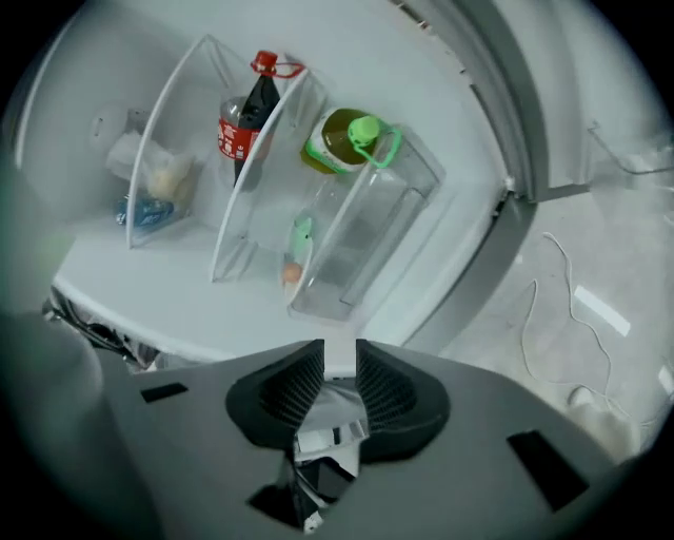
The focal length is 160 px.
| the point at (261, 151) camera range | 25 cm |
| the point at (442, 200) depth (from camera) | 26 cm |
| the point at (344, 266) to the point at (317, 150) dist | 21 cm |
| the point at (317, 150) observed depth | 24 cm |
